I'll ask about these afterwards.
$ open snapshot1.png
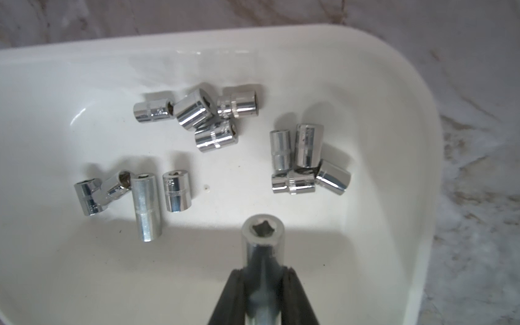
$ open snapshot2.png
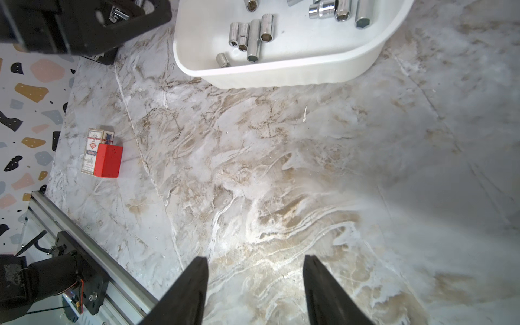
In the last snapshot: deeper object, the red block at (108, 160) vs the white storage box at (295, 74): red block
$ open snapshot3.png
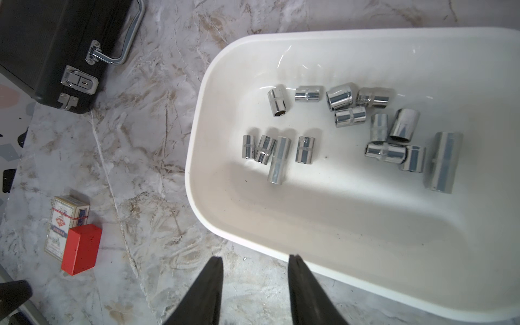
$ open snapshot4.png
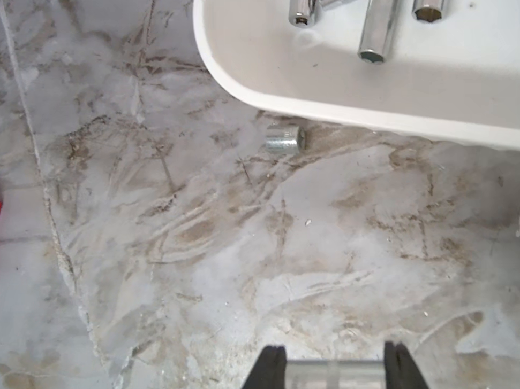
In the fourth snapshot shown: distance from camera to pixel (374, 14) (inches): 7.2
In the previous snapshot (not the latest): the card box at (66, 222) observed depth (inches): 11.5
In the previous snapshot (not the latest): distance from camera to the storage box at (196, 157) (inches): 7.0
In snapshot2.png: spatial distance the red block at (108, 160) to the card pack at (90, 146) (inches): 3.2
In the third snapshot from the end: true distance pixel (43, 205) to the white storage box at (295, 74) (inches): 27.3
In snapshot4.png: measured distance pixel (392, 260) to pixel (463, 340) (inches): 1.9
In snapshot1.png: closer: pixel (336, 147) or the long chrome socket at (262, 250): long chrome socket at (262, 250)
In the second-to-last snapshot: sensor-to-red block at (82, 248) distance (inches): 10.7
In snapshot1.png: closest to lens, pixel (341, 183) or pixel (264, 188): pixel (341, 183)
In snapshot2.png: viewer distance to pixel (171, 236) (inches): 11.4
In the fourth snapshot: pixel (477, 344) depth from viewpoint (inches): 6.4
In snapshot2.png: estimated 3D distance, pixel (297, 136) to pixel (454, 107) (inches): 5.6
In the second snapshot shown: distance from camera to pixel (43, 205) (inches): 18.8
